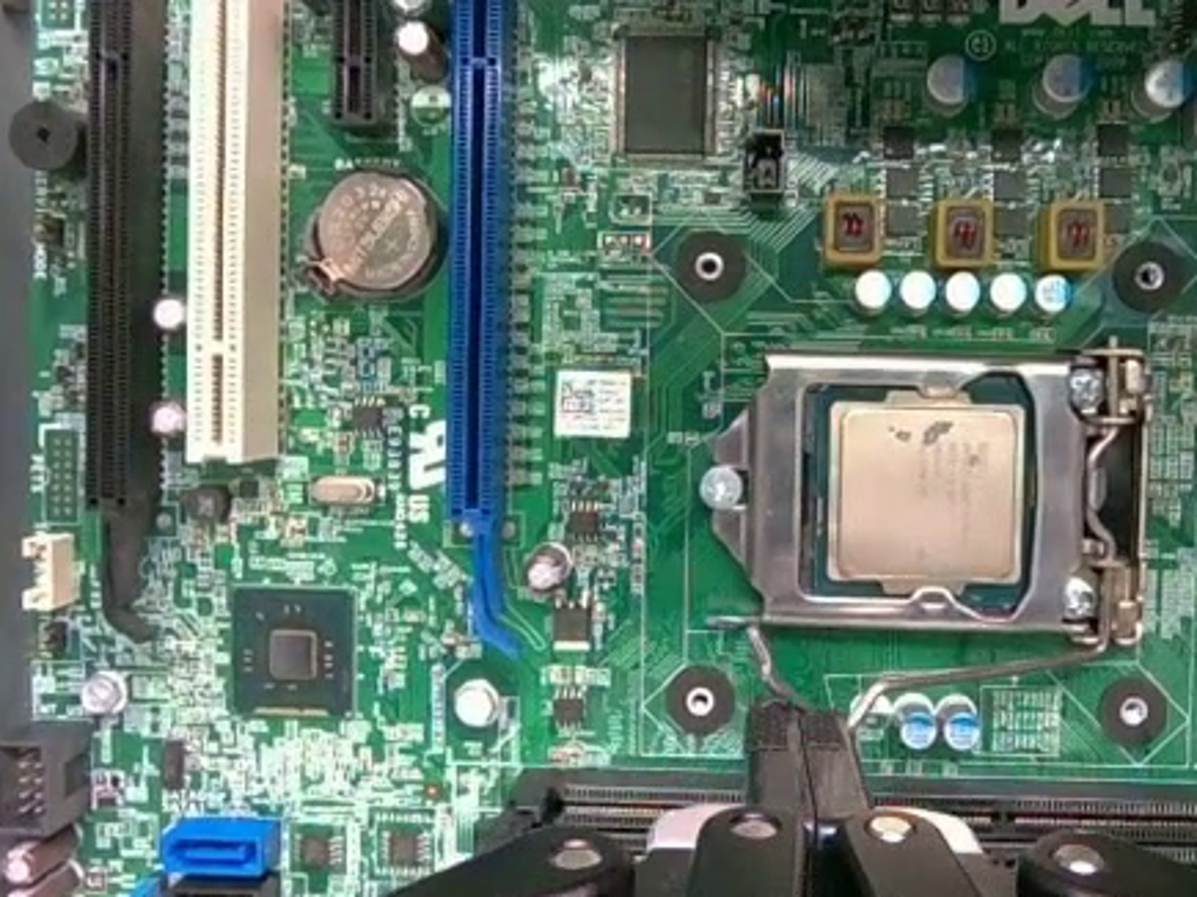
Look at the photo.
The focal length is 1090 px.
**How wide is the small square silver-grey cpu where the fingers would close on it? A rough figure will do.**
Approx. 0.03 metres

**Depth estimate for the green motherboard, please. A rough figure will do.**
Approx. 0.19 metres

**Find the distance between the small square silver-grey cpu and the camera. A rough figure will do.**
Approx. 0.18 metres

